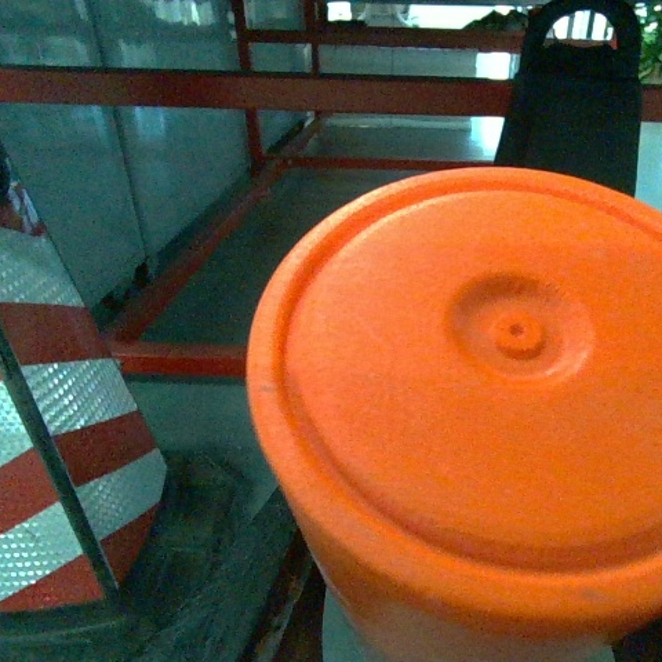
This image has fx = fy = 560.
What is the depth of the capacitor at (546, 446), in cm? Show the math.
Actual span: about 5.6 cm
Edges: (412, 177), (636, 625)
Apparent span = sqrt((636 - 412)^2 + (625 - 177)^2) = 501 px
Depth = focal length * actual span / apparent span = 560 * 5.6 / 501 = 6.3 cm
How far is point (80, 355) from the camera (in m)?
0.550
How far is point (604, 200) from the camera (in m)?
0.064
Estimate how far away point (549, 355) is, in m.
0.060
